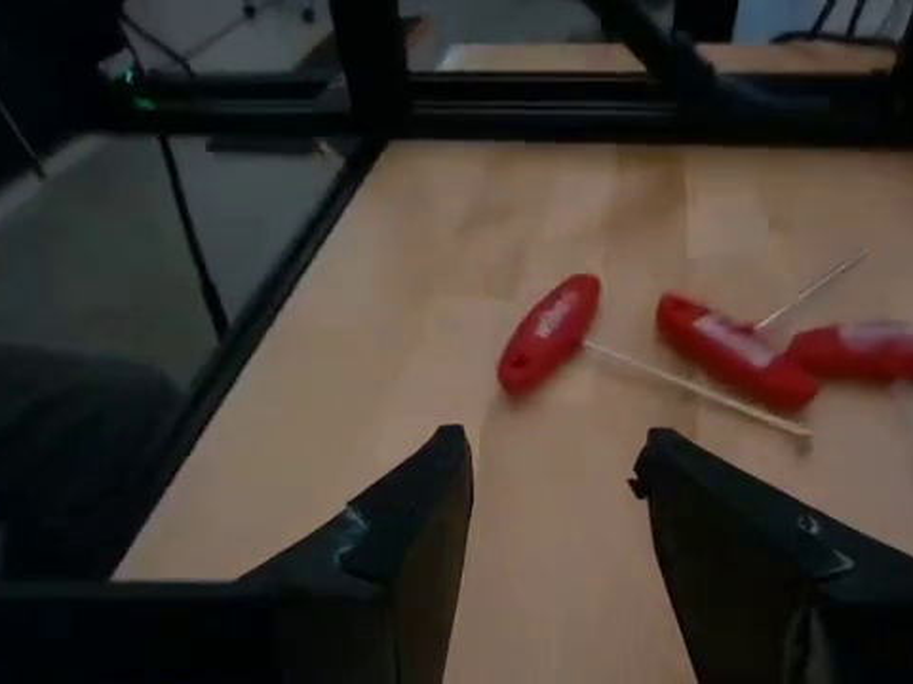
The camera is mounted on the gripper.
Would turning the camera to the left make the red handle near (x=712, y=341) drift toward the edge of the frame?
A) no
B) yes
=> B) yes
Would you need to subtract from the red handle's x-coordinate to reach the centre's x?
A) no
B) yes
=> B) yes
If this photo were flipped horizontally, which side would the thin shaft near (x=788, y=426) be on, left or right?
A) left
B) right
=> A) left
